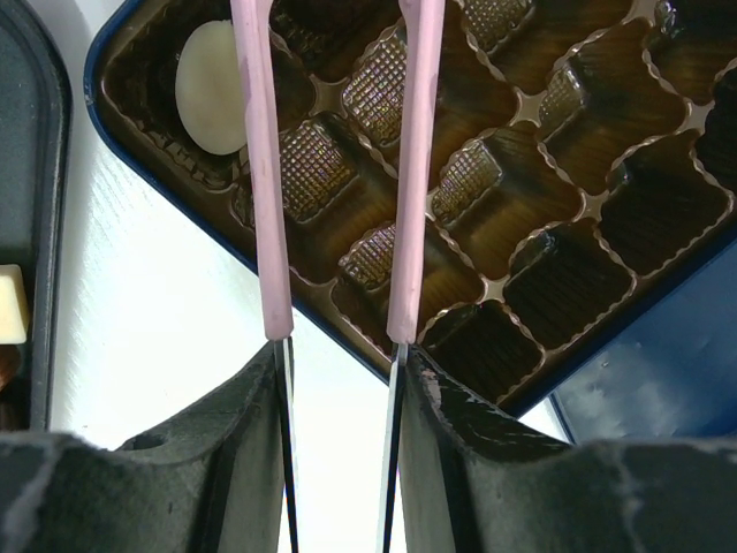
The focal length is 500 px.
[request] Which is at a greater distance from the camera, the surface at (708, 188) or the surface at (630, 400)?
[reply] the surface at (630, 400)
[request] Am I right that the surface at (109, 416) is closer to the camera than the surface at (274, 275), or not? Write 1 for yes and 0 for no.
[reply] 0
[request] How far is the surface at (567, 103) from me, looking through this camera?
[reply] roughly 0.198 m
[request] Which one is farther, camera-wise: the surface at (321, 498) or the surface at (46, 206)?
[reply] the surface at (321, 498)
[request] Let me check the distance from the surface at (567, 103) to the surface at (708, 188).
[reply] roughly 0.060 m
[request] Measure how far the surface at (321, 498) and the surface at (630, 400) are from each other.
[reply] roughly 0.182 m
